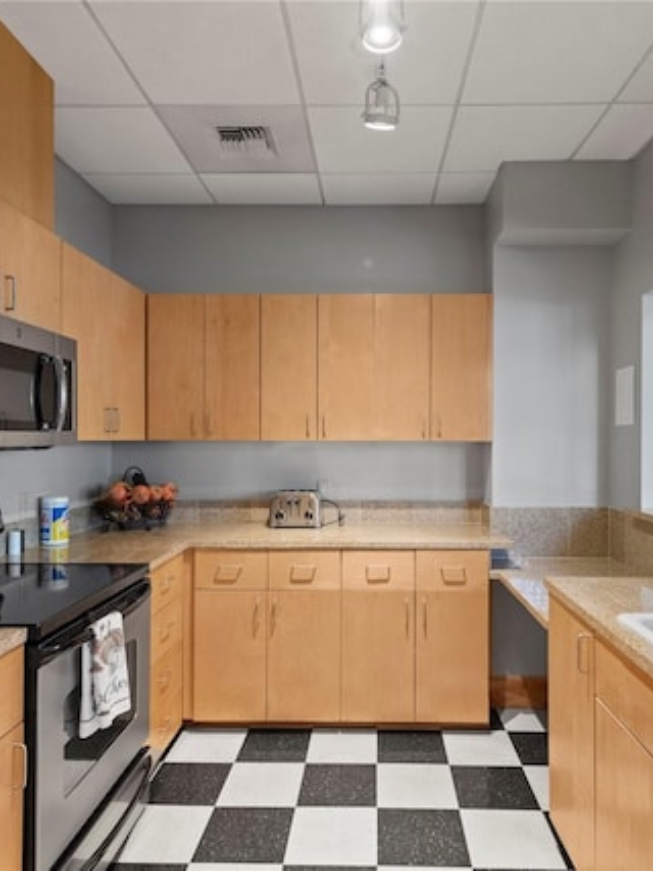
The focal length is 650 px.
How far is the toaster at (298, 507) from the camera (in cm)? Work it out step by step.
Opposite edges: (268, 509), (322, 509)
True size ≈ 28.6 cm
Size in the image = 322 - 268 = 54 px
Depth = focal length · true size / size in the image = 650 · 28.6 / 54 = 344.3 cm
